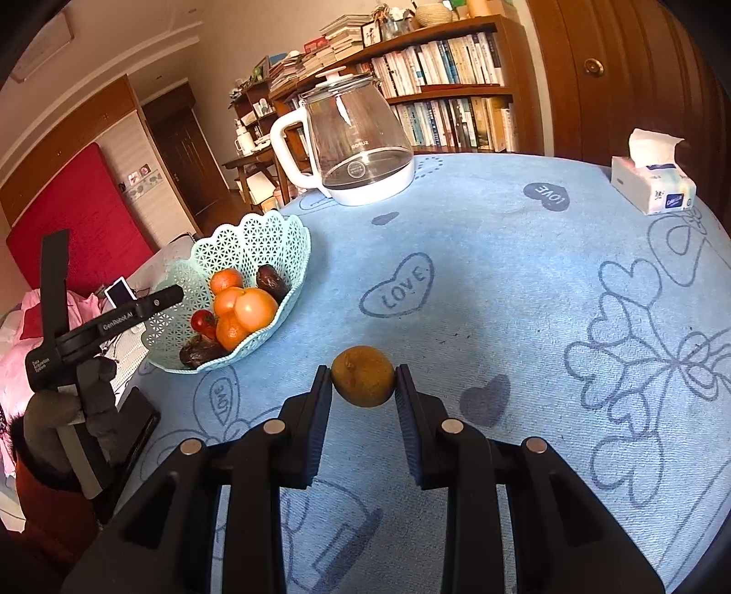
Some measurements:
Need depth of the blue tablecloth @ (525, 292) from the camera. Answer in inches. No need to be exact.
8 in.
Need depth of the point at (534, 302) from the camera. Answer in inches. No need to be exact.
8 in.
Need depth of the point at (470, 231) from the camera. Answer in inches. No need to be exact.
11 in.
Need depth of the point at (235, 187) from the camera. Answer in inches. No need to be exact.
175 in.
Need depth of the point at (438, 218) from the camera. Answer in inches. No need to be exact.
12 in.
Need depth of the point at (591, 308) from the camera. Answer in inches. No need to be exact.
7 in.
